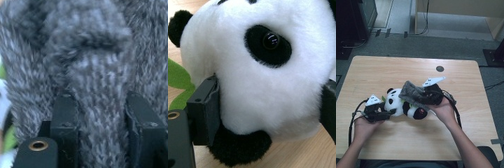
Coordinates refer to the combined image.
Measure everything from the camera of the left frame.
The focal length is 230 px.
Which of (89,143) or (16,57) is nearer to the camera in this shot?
(89,143)

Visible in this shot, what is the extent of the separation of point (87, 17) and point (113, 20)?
1.0 centimetres

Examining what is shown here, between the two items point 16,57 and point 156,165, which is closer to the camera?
point 156,165

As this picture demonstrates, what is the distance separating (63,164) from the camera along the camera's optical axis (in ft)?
0.244

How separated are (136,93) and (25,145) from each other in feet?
0.173

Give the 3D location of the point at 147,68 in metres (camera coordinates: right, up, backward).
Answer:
(0.031, 0.007, -0.116)

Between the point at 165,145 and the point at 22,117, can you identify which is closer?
the point at 165,145

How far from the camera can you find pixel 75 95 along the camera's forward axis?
9.2 centimetres

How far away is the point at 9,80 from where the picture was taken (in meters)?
0.108

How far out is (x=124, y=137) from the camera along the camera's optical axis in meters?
0.086

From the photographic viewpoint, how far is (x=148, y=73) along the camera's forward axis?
115 millimetres

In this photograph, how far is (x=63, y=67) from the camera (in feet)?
0.316

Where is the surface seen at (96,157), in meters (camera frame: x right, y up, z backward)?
(0.005, -0.027, -0.083)

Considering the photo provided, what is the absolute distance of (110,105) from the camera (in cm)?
8.8

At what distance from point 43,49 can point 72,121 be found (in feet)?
0.130

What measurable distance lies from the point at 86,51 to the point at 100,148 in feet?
0.122

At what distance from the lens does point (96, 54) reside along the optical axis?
0.091 m
